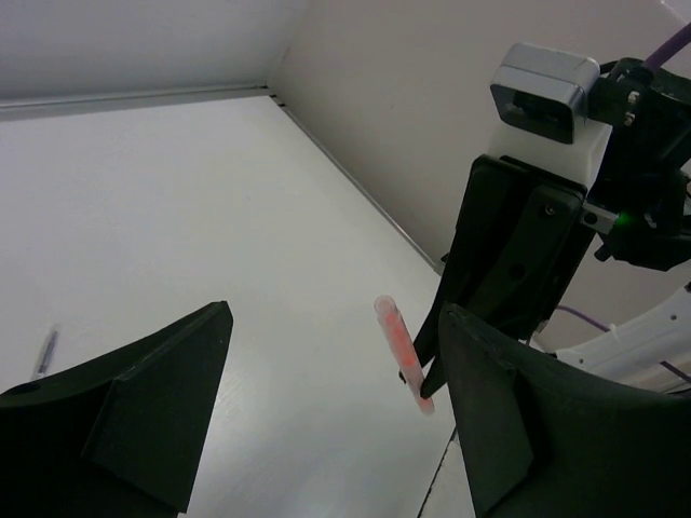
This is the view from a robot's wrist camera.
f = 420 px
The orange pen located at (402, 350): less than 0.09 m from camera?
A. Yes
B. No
B
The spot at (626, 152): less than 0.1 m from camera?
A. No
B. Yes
A
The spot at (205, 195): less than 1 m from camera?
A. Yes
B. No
A
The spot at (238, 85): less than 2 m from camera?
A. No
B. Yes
B
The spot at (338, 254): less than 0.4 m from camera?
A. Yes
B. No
B
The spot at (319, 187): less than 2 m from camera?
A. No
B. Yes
B
